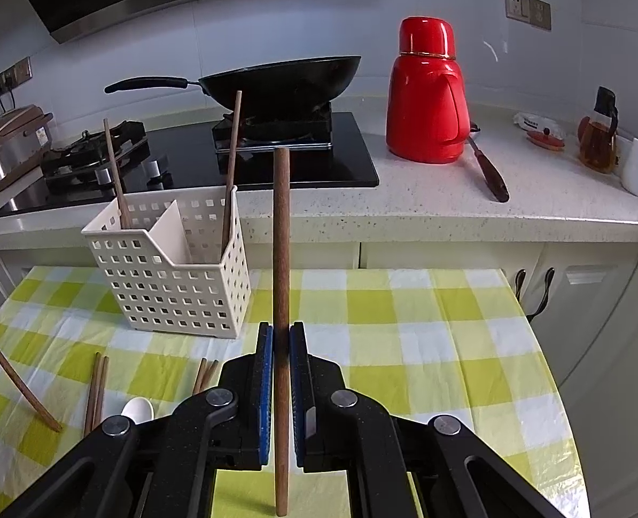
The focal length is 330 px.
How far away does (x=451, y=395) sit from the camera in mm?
286

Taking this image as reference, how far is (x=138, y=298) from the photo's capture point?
316 mm

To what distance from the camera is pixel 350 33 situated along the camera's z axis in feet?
2.376

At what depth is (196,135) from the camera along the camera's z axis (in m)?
0.684

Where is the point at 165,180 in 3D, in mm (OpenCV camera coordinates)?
(-243, -126, 476)

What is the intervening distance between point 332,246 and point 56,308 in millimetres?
421

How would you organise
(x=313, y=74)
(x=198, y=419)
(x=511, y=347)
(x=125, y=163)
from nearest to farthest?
(x=198, y=419) < (x=511, y=347) < (x=313, y=74) < (x=125, y=163)

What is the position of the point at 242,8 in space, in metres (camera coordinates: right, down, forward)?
(-0.182, -0.670, 0.675)

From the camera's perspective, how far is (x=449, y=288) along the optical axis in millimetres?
408

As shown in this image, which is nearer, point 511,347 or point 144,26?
point 511,347

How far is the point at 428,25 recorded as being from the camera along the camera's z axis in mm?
395

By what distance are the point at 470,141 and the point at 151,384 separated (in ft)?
1.996

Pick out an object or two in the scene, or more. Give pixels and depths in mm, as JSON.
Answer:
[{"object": "black wok", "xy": [283, 82], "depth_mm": 446}, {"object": "basket", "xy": [171, 285], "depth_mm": 300}, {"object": "knife", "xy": [489, 167], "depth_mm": 435}, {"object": "red thermos", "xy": [427, 98], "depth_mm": 441}, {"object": "white spoon", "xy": [139, 408], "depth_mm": 252}, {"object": "yellow-green checked cloth", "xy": [411, 328], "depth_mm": 358}]

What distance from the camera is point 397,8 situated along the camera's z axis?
2.204ft

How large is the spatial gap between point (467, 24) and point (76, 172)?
1068 mm

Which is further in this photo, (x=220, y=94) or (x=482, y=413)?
(x=220, y=94)

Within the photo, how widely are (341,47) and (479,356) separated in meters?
0.799

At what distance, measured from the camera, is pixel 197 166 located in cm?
51.8
